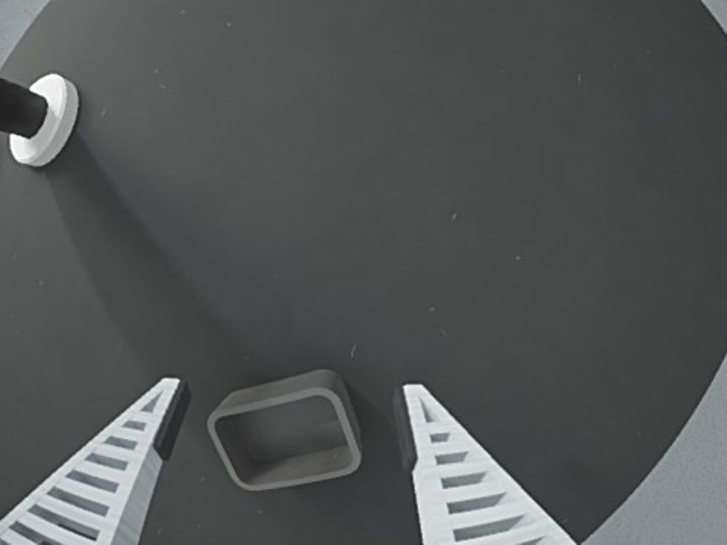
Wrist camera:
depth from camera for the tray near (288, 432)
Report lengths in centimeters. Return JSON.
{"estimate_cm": 22.6}
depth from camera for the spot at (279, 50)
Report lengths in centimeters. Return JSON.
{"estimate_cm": 21.6}
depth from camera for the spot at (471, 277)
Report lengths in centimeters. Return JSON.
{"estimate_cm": 22.6}
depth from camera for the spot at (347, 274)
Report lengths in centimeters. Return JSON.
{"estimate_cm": 22.5}
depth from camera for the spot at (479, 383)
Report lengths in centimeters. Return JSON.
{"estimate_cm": 23.0}
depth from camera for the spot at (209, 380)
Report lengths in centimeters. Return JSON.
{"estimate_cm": 22.7}
